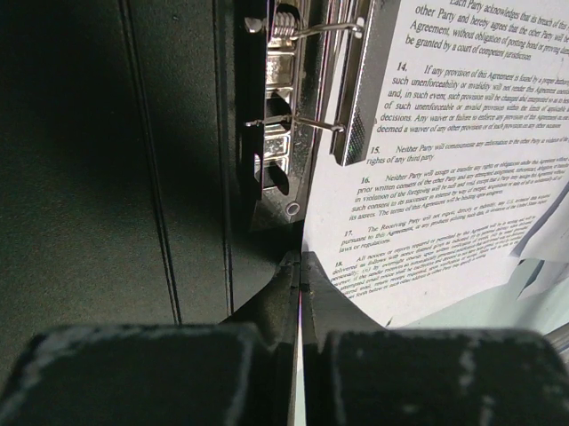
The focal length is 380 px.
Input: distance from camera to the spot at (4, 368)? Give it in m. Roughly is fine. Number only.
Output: 0.12
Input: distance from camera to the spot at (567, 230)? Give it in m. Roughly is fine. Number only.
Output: 0.29
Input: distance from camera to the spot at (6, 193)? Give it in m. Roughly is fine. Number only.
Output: 0.09
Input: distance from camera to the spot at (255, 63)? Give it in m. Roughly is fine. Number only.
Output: 0.10
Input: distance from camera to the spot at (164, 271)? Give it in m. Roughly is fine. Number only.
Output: 0.13
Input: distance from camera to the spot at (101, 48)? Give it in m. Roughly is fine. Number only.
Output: 0.08
